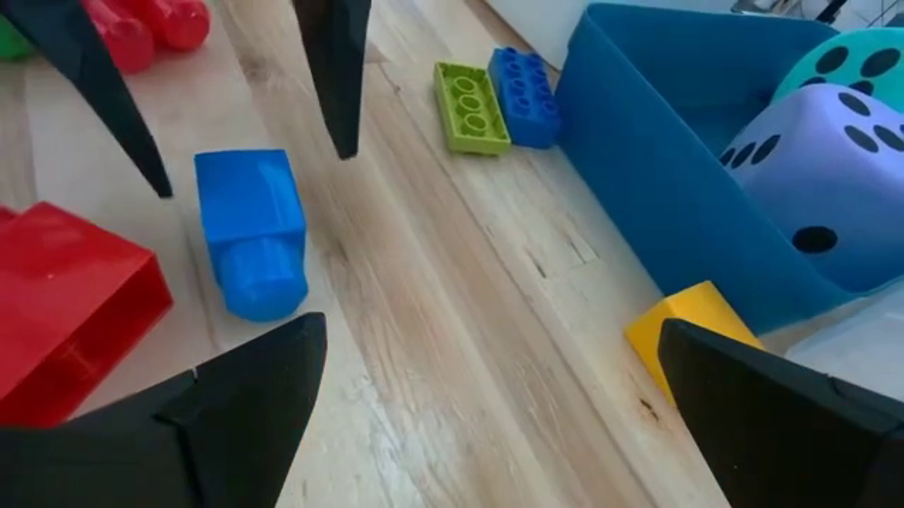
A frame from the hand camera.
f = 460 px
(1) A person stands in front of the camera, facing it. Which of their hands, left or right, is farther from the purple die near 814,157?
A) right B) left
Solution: A) right
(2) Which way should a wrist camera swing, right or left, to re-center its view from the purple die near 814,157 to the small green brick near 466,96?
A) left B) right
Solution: A) left
